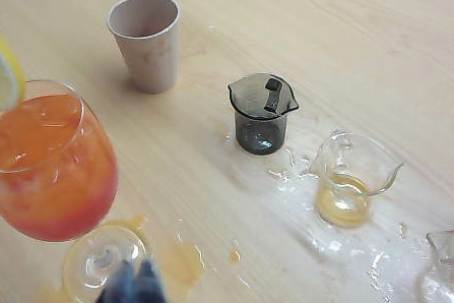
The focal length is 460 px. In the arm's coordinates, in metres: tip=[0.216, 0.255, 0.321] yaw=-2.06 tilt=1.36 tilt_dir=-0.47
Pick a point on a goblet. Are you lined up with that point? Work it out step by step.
Goblet: pixel (48, 163)
Going straight down, the gripper lands: below the picture
Gap right in the picture ≈ -0.072 m
Gap up in the picture ≈ 0.105 m
Picture right, in the arm's axes = (cos(yaw), sin(yaw)) = (cos(-2.06), sin(-2.06)) = (-0.470, -0.883)
Picture up, in the arm's axes = (-sin(yaw), cos(yaw)) = (0.883, -0.470)
Move = gap right × picture right + gap up × picture up = -0.072 × (-0.470, -0.883) + 0.105 × (0.883, -0.470) = (0.127, 0.014) m
Goal = tip + move = (0.216, 0.255) + (0.127, 0.014) = (0.343, 0.269) m
Distance to move = √(0.127² + 0.014²) = 0.128 m
Lined up (within 0.02 m)? 0.128 ≥ 0.02, so no
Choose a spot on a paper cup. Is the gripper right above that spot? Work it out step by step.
Paper cup: pixel (146, 43)
Going straight down, the gripper lands: below the picture
Gap right in the picture ≈ -0.047 m
Gap up in the picture ≈ 0.322 m
Picture right, in the arm's axes = (cos(yaw), sin(yaw)) = (cos(-2.06), sin(-2.06)) = (-0.470, -0.883)
Picture up, in the arm's axes = (-sin(yaw), cos(yaw)) = (0.883, -0.470)
Move = gap right × picture right + gap up × picture up = -0.047 × (-0.470, -0.883) + 0.322 × (0.883, -0.470) = (0.306, -0.110) m
Goal = tip + move = (0.216, 0.255) + (0.306, -0.110) = (0.522, 0.145) m
Distance to move = √(0.306² + (-0.110)²) = 0.325 m
Lined up (within 0.02 m)? 0.325 ≥ 0.02, so no
